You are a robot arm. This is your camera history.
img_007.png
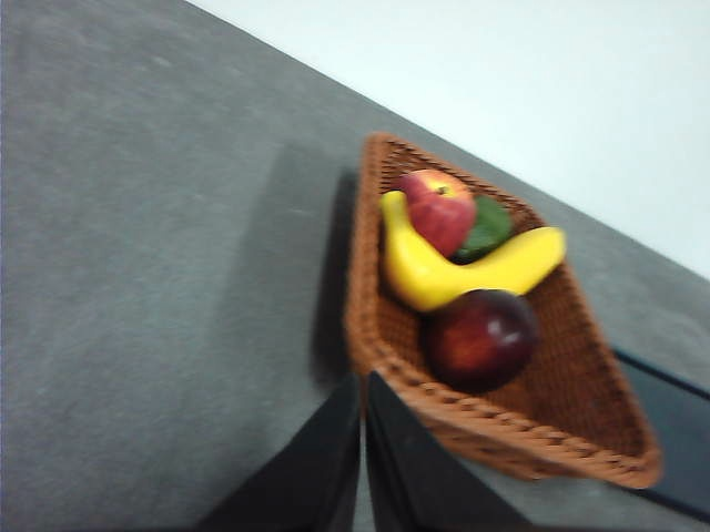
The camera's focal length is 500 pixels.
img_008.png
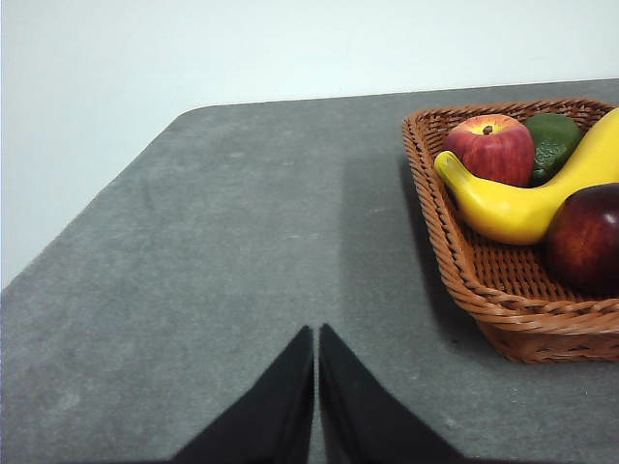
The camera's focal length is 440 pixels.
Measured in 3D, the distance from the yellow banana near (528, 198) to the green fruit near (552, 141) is 9.7 centimeters.
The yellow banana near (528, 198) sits 29.6 centimeters from the camera.
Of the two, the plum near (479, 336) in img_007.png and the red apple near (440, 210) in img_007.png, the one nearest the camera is the plum.
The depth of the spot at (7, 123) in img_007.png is 31.2 centimeters.
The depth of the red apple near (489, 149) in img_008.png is 32.4 centimeters.
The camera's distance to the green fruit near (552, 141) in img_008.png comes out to 36.0 centimeters.
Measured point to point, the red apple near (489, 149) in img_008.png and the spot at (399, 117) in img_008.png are 30.1 centimeters apart.
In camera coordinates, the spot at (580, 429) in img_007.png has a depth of 31.5 centimeters.
